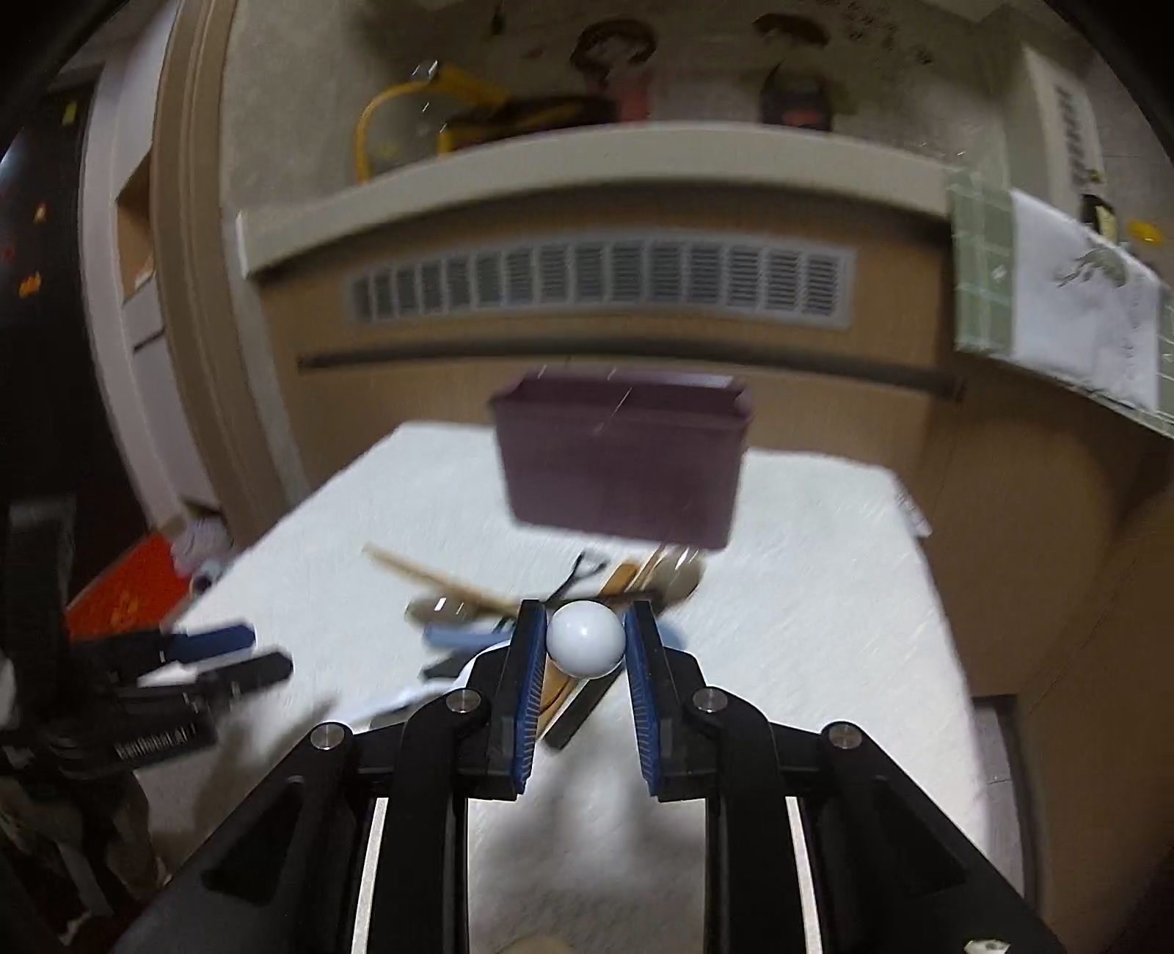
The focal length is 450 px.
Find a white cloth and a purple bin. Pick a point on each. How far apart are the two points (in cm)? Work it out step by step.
White cloth: pixel (813, 617), depth ~ 25.9 cm
Purple bin: pixel (637, 455), depth ~ 29.8 cm
Gap in the image plane ~ 15.5 cm
Depth gap = 29.8 - 25.9 = 3.9 cm
Distance = sqrt(gap in the image plane**2 + depth gap**2) = sqrt(15.5**2 + 3.9**2) = 16.0 cm
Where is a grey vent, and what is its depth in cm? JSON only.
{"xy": [780, 279], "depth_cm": 35.7}
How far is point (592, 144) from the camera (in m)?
0.32
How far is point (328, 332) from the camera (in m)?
0.53
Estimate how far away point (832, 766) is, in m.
0.06
